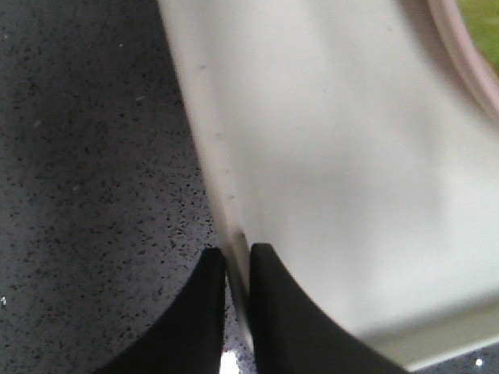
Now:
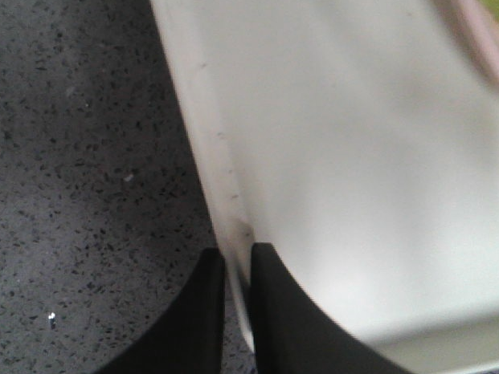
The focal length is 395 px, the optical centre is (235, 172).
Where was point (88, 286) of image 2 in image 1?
[36, 271]
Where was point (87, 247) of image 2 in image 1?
[38, 241]
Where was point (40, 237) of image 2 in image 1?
[0, 232]
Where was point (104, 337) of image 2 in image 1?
[46, 314]
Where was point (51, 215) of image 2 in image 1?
[12, 215]
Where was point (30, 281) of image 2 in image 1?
out of view
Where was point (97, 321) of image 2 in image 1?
[41, 300]
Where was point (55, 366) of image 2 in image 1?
[1, 341]
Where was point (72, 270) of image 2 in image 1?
[24, 259]
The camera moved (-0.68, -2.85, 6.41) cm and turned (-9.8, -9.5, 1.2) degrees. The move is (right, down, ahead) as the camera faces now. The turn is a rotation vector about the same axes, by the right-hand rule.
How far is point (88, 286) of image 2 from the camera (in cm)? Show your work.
Same point in image 1: (36, 271)
Lens distortion: small
With the camera's turn undone = (36, 271) rotated by (9.8, 9.5, -1.2) degrees = (118, 200)
Shift in y = 200 - 286 = -86 px
Pixels from centre = 200 - 172 = 28 px
Depth = (focal length * move down - pixels from centre * move ahead) / shift = (395 * (-2.85) - 28 * 6.41) / (-86) = (-1125.75 - 179.48) / (-86) = -1305.23 / (-86) = 15.2 cm
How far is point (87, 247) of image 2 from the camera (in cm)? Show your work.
Same point in image 1: (38, 241)
Lens distortion: small
With the camera's turn undone = (38, 241) rotated by (9.8, 9.5, -1.2) degrees = (117, 174)
Shift in y = 174 - 247 = -73 px
Pixels from centre = 174 - 172 = 2 px
Depth = (focal length * move down - pixels from centre * move ahead) / shift = (395 * (-2.85) - 2 * 6.41) / (-73) = (-1125.75 - 12.82) / (-73) = -1138.57 / (-73) = 15.6 cm
